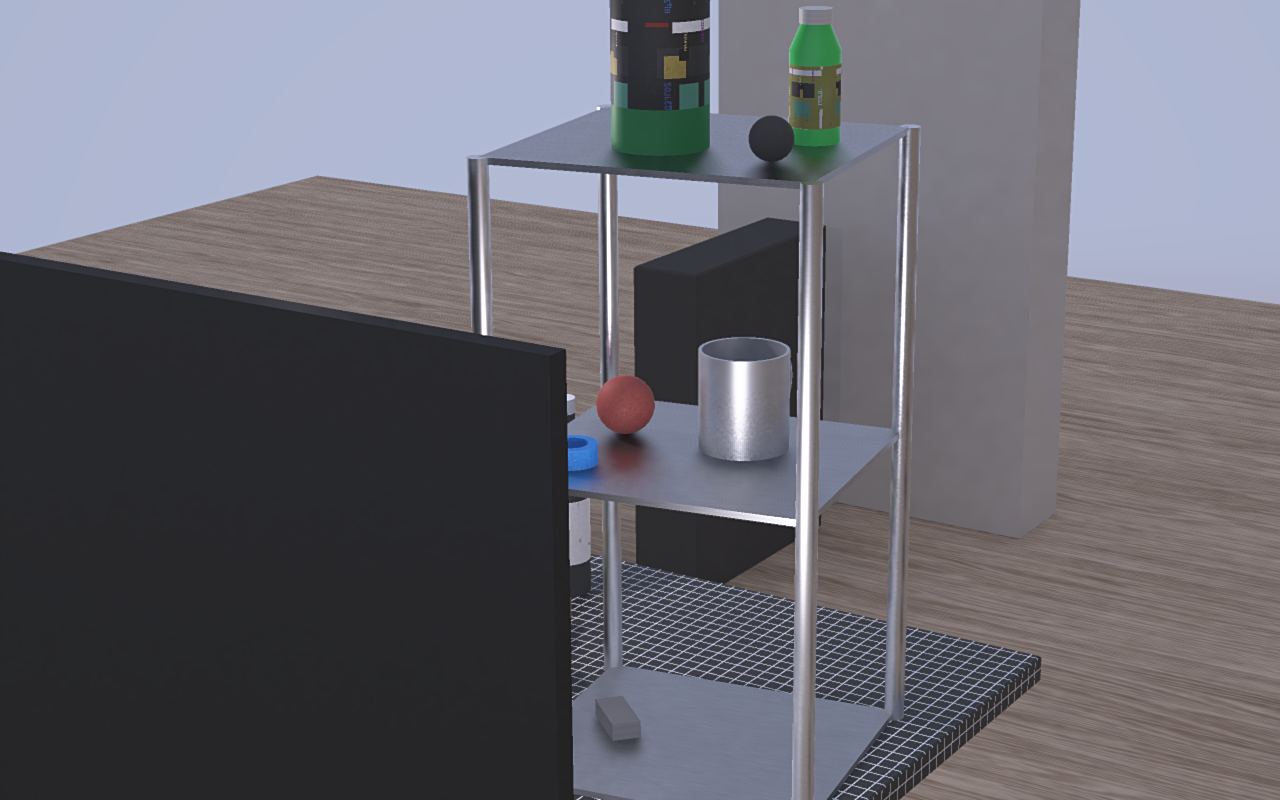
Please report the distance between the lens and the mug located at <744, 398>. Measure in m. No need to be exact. 2.1 m
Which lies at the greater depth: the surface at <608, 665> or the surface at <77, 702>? The surface at <608, 665>
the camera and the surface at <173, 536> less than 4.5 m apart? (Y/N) Y
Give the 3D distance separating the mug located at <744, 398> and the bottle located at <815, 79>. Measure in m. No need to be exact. 0.3 m
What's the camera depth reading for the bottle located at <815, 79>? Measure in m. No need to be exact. 2.0 m
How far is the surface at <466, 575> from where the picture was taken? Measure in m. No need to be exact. 1.7 m
